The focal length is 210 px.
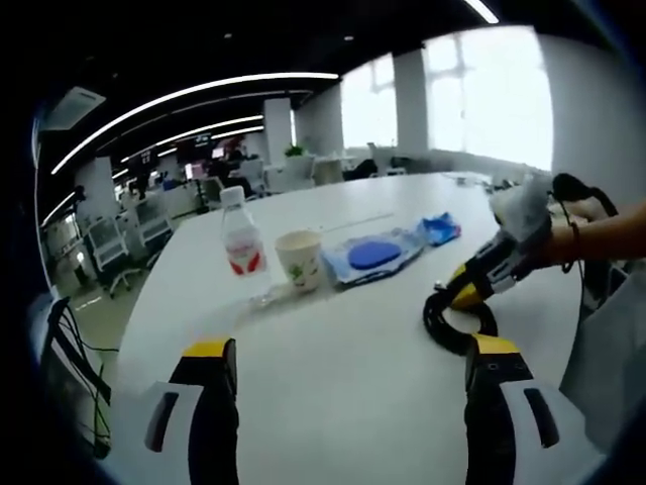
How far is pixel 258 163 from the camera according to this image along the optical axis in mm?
2632

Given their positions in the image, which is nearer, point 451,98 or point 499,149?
point 499,149

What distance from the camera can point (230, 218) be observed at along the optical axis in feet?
0.804

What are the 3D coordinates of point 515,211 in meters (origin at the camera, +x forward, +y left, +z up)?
(0.187, -0.198, 0.043)

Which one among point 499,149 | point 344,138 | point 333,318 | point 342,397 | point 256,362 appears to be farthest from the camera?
point 344,138

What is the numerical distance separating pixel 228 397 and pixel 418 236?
1.390ft

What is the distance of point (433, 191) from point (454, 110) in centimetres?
210.5

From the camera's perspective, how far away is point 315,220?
619 millimetres

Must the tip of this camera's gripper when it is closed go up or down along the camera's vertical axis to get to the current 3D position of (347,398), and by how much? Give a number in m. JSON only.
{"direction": "down", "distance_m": 0.097}

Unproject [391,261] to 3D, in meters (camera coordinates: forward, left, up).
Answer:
(0.394, -0.087, -0.023)

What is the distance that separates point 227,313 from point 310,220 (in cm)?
39.0

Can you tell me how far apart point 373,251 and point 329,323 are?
0.612 feet

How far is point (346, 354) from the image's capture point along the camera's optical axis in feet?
0.738

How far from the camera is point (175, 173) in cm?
342.4

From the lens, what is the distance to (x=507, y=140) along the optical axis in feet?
5.263

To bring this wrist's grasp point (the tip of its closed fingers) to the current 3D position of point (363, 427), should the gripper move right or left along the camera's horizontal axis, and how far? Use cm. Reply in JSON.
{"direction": "right", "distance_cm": 2.0}

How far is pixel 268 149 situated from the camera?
4896 mm

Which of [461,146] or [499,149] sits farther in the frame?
[461,146]

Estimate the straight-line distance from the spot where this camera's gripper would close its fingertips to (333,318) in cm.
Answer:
16.1

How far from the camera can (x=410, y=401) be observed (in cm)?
16.3

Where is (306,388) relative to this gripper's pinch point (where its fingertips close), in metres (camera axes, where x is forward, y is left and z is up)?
(0.061, 0.037, -0.094)

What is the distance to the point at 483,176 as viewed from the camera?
4.507 feet

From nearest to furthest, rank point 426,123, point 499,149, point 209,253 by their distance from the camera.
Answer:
point 209,253, point 499,149, point 426,123

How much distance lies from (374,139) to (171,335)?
3.911 meters

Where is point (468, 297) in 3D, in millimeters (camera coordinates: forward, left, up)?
(250, -169, -66)

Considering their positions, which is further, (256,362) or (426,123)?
(426,123)

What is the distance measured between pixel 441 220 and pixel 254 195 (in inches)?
79.05
